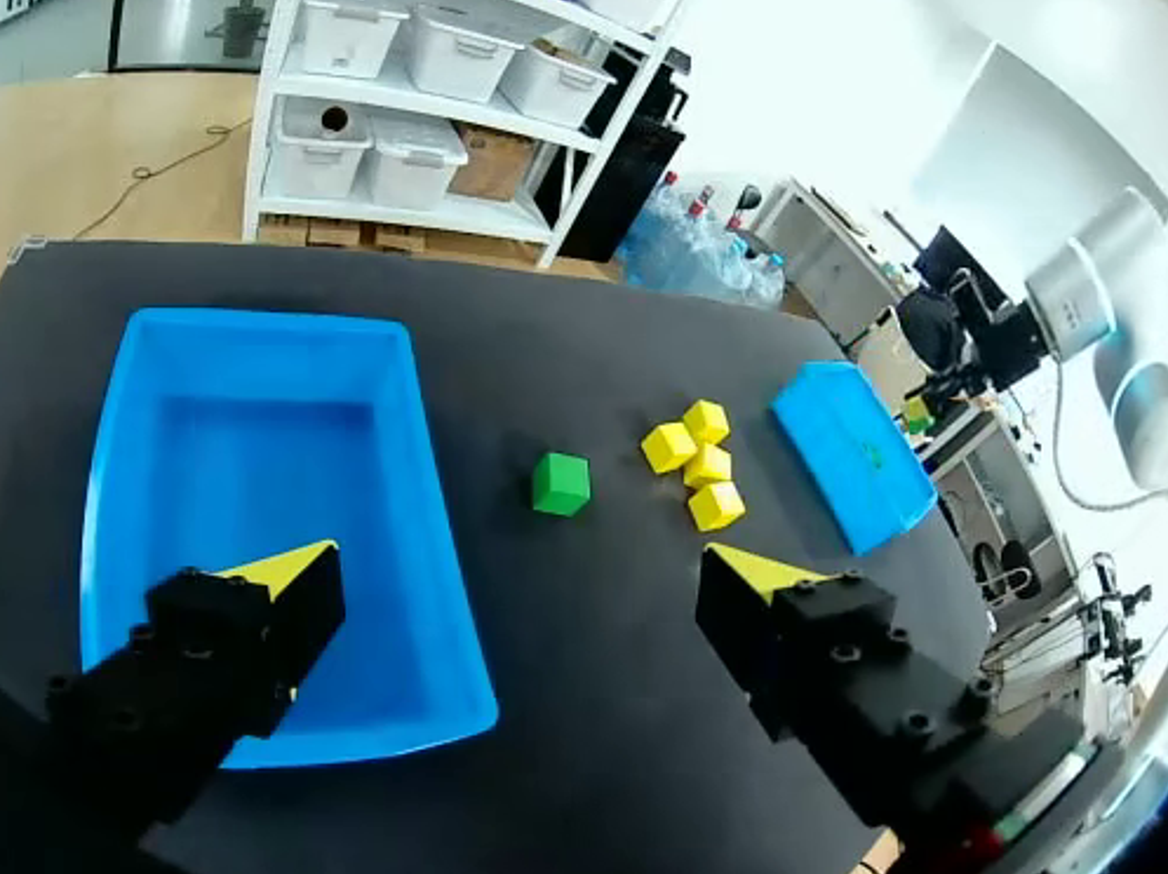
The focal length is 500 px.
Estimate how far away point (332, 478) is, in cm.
28.1
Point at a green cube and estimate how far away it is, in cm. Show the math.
Position in the image: (560, 478)
Endpoints: (561, 454), (561, 515)
Size in the image = 515 - 454 = 61 px
Actual size ≈ 4.2 cm
Depth = focal length × actual size / size in the image = 500 × 4.2 / 61 = 34.4 cm
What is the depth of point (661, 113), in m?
1.68
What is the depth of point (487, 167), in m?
1.67
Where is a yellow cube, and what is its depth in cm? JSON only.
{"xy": [670, 447], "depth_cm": 38.3}
